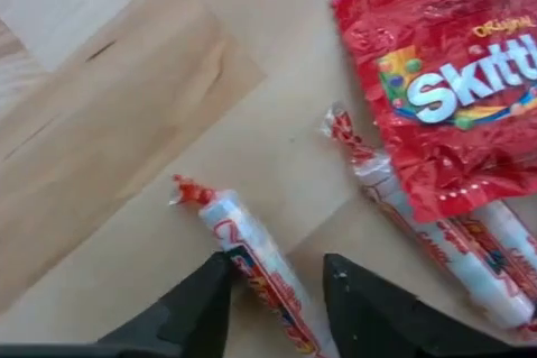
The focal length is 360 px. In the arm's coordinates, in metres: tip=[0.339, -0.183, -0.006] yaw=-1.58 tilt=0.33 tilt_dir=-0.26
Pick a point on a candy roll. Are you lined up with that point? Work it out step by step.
Candy roll: at (264, 285)
Going straight down, the gripper lands at: (277, 268)
Gap right in the image ≈ -0.006 m
Gap up in the image ≈ -0.003 m
Image right, in the arm's axes = (cos(yaw), sin(yaw)) = (cos(-1.58), sin(-1.58)) = (-0.009, -1.000)
Image up, in the arm's axes = (-sin(yaw), cos(yaw)) = (1.000, -0.009)
Move = gap right × image right + gap up × image up = -0.006 × (-0.009, -1.000) + (-0.003) × (1.000, -0.009) = (-0.003, 0.006) m
New position = tip + move = (0.339, -0.183) + (-0.003, 0.006) = (0.336, -0.177) m
Distance to move = √((-0.003)² + 0.006²) = 0.007 m
Lined up (within 0.02 m)? 0.007 < 0.02, so yes
